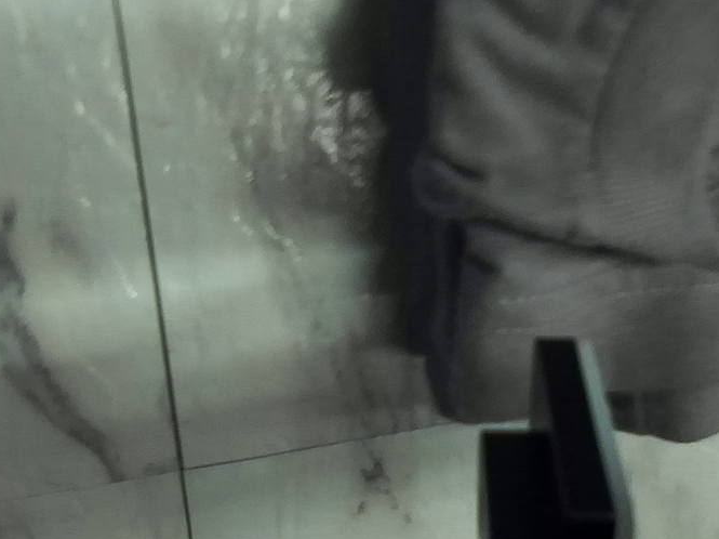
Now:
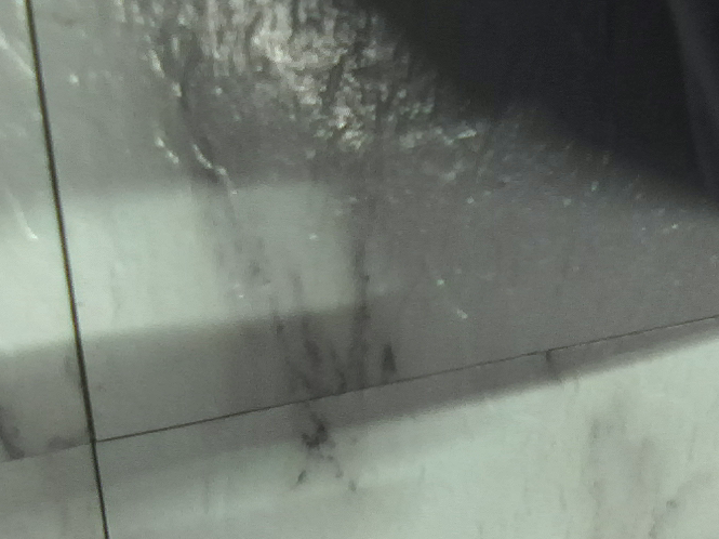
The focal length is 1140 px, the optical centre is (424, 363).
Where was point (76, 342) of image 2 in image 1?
[167, 383]
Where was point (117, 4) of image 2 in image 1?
[201, 110]
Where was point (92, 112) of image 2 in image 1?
[181, 194]
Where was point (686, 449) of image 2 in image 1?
[718, 496]
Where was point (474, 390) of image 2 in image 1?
hidden
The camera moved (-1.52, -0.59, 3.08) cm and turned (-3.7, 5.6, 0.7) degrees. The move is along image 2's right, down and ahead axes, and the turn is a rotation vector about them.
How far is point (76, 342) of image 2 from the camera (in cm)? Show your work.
In image 1: (167, 383)
Lens distortion: small
Without the rotation = (167, 383) rotated by (3.7, -5.6, -0.7) degrees = (46, 313)
Parallax in x = 46 - 76 = -30 px
Pixels from centre = 46 - 424 = -378 px
Depth = (focal length * move right - pixels from centre * move ahead) / parallax = (1140 * (-1.52) - (-378) * 3.08) / (-30) = (-1732.8 - (-1164.24)) / (-30) = -568.56 / (-30) = 19.0 cm
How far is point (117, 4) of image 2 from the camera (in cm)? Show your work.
In image 1: (201, 110)
Lens distortion: small
Without the rotation = (201, 110) rotated by (3.7, -5.6, -0.7) degrees = (74, 28)
Parallax in x = 74 - 117 = -43 px
Pixels from centre = 74 - 424 = -350 px
Depth = (focal length * move right - pixels from centre * move ahead) / parallax = (1140 * (-1.52) - (-350) * 3.08) / (-43) = (-1732.8 - (-1078)) / (-43) = -654.8 / (-43) = 15.2 cm
